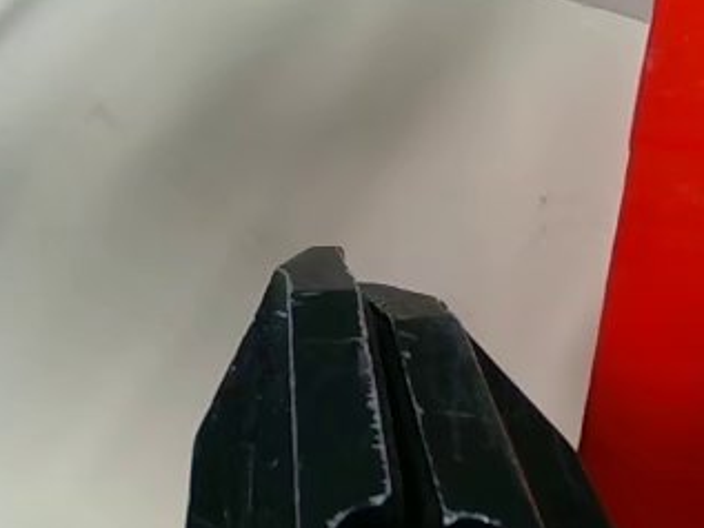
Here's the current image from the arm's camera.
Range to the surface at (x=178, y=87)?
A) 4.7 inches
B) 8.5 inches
B) 8.5 inches
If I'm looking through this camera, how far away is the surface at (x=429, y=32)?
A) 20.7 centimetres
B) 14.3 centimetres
A) 20.7 centimetres
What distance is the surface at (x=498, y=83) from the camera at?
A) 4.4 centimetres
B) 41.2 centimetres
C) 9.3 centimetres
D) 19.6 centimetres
D) 19.6 centimetres
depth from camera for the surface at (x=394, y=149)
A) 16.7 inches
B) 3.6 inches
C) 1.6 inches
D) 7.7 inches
D) 7.7 inches
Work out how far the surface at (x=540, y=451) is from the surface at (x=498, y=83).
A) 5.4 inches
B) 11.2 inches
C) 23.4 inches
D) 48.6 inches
A) 5.4 inches
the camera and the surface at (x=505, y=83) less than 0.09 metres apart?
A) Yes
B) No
B) No
